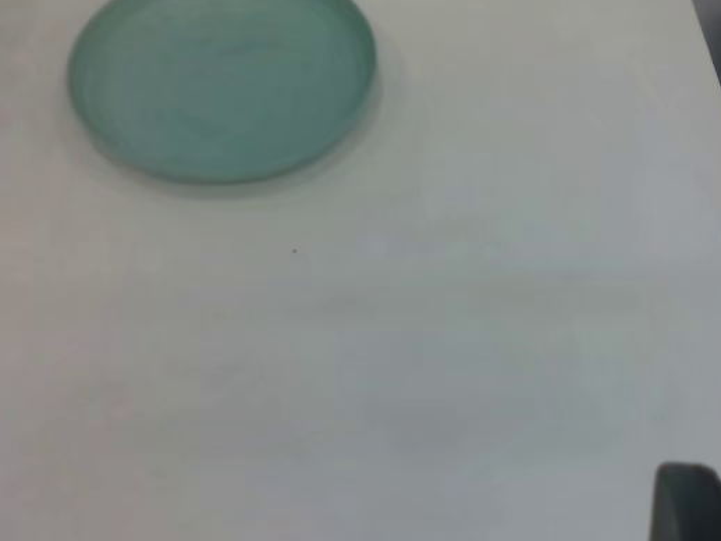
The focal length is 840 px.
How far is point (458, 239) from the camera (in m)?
0.527
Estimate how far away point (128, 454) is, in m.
0.448
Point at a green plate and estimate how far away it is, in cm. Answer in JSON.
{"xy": [209, 78], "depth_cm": 58.1}
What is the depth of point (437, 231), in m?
0.530
